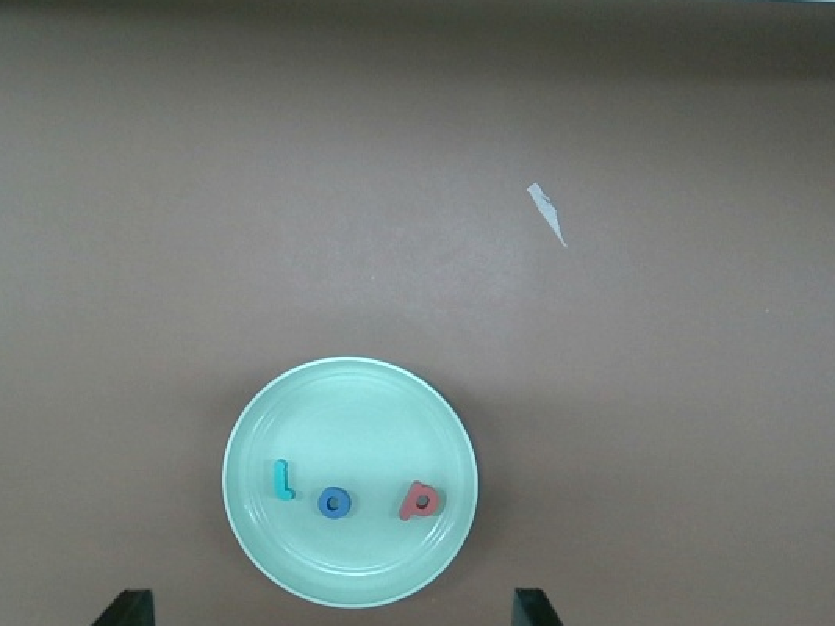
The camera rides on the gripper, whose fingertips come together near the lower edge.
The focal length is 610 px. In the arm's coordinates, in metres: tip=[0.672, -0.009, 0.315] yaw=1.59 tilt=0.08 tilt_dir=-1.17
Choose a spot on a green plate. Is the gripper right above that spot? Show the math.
Green plate: at (354, 424)
Where the gripper would land: (390, 404)
Gap right in the image: about -0.029 m
Gap up in the image: about -0.016 m
Image right, in the arm's axes = (cos(yaw), sin(yaw)) = (cos(1.59), sin(1.59)) = (-0.019, 1.000)
Image up, in the arm's axes = (-sin(yaw), cos(yaw)) = (-1.000, -0.019)
Move = gap right * image right + gap up * image up = -0.029 * (-0.019, 1.000) + (-0.016) * (-1.000, -0.019) = (0.017, -0.029) m
Goal = tip + move = (0.672, -0.009) + (0.017, -0.029) = (0.689, -0.038) m
Length of the move = sqrt(0.017^2 + (-0.029)^2) = 0.034 m
Lined up (within 0.02 m)? 0.034 >= 0.02, so no
